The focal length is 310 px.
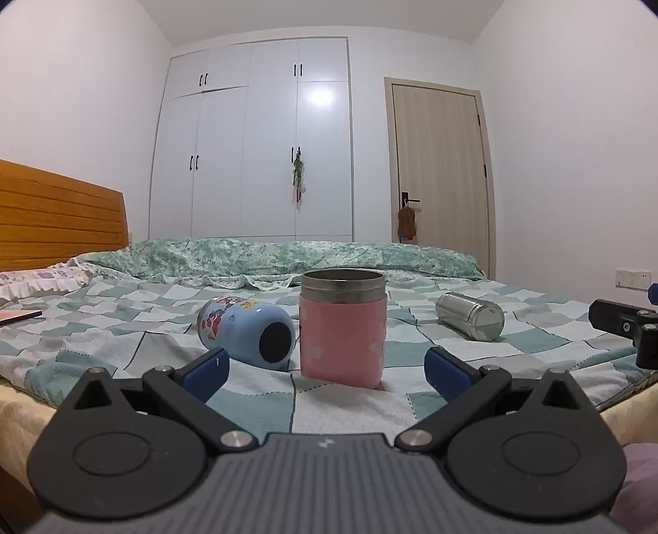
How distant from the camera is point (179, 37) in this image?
6.777 feet

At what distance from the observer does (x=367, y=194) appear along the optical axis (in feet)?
7.555

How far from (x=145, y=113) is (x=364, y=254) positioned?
230.3cm

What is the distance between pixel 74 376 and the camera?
0.744 ft

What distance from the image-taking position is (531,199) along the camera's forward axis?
1.812m

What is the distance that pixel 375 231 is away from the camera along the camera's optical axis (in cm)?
232.0

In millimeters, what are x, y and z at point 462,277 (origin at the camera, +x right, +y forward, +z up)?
(529, 1141, -19)

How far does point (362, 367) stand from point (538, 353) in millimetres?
245

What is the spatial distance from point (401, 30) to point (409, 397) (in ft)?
10.498

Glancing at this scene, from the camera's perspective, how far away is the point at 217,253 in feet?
4.144

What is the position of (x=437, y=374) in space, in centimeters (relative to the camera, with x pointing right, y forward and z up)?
(5.0, 13.1, -4.7)

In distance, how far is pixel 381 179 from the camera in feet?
7.538

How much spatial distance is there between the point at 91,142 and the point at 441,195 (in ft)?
8.639

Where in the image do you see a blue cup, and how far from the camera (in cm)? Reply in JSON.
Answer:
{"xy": [246, 330], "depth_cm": 31.1}

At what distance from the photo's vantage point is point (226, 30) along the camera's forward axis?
2.118 meters

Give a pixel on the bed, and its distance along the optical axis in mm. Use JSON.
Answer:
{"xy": [123, 353], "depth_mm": 304}

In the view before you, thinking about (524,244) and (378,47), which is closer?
(524,244)

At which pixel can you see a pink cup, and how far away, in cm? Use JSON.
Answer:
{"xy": [342, 328], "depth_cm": 25.5}

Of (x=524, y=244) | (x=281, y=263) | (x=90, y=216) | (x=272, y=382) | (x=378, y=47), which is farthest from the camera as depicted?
(x=378, y=47)

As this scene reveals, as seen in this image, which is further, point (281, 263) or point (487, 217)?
point (487, 217)
